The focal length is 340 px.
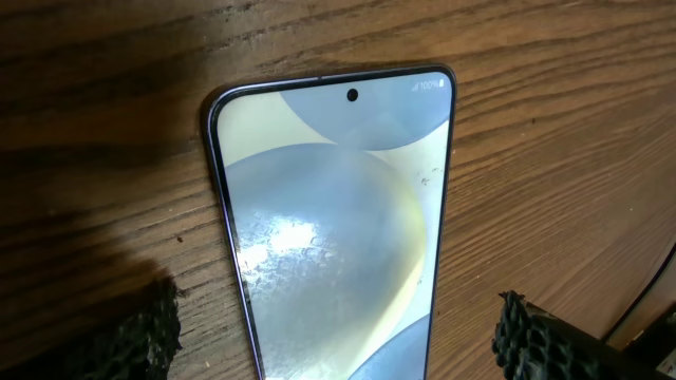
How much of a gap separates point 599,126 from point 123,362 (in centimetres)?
22.3

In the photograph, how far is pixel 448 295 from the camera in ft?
0.54

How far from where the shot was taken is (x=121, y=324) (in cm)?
7.3

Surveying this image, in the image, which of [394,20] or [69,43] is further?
[394,20]

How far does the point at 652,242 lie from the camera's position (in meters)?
0.30

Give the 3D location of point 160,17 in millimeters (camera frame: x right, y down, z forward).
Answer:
(-37, -36, 71)

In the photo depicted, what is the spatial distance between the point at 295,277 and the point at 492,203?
9.9 cm

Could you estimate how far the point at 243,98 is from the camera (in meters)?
0.08

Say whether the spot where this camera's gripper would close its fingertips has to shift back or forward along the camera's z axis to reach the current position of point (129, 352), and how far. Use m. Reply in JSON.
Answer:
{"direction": "back", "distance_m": 0.018}

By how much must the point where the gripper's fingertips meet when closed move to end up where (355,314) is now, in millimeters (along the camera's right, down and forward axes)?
(7, 11, 30)

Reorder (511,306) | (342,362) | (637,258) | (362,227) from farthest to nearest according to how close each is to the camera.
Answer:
(637,258) → (342,362) → (362,227) → (511,306)

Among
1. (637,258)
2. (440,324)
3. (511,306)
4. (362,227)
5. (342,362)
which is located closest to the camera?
(511,306)

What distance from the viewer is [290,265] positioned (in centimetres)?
10.4

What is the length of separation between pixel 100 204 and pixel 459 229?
0.13 m

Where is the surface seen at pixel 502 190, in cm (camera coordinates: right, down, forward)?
(7.4, 0.0, 15.5)

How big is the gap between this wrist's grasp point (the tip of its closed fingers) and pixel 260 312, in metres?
0.03

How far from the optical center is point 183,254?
0.303ft

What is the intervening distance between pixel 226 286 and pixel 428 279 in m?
0.08

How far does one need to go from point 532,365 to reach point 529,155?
0.335 feet

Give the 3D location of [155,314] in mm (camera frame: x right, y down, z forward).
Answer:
(-47, 32, 87)

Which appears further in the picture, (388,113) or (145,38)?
(388,113)

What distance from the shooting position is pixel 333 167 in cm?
9.7

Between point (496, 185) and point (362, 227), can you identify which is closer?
point (362, 227)

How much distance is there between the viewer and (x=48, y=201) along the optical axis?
73mm

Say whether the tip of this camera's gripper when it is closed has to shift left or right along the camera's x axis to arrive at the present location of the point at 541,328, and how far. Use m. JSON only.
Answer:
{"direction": "right", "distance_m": 0.047}

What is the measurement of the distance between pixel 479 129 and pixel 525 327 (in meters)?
0.08

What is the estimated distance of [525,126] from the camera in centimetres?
14.6
